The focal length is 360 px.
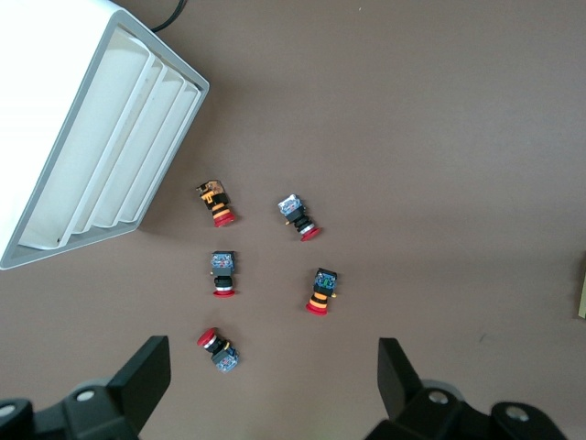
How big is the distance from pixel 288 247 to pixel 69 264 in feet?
1.329

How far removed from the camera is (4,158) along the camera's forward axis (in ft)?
1.096

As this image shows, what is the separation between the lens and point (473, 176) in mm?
594

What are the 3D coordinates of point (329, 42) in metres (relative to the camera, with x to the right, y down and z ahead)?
(0.054, -0.295, 0.575)

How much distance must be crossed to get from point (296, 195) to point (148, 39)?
1.052 ft

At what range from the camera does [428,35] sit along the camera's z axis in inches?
22.32

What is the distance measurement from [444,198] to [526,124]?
6.98 inches

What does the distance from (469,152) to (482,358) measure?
1.207 ft

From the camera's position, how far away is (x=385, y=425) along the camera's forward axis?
3.42 inches

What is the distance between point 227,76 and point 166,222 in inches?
10.67

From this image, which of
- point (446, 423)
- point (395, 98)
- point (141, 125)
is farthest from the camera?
point (395, 98)

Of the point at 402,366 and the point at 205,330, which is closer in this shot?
the point at 402,366

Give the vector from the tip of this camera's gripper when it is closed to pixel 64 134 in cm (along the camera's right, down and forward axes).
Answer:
(-21.0, -14.8, 17.1)

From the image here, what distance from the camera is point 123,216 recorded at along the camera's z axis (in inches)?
22.03

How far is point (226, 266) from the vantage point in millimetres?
607

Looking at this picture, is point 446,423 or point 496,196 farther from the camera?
point 496,196

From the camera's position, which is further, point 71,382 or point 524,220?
point 71,382

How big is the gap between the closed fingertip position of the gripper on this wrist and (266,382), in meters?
0.548

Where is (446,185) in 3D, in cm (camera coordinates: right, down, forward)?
(25.4, -6.5, 59.8)

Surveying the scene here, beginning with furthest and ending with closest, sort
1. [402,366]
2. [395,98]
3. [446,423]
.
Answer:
[395,98] → [402,366] → [446,423]

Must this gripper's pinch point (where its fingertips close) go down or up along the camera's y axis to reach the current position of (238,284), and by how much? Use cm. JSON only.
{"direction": "down", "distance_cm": 4.6}

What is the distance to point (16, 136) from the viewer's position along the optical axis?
330 mm

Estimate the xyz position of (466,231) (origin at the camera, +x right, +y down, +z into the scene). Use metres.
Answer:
(0.293, 0.013, 0.606)

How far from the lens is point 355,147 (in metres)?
0.595

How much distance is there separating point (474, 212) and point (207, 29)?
541 mm

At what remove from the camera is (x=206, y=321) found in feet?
2.124

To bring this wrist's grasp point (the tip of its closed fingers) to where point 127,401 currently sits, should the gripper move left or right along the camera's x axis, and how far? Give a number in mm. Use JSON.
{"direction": "left", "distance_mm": 45}
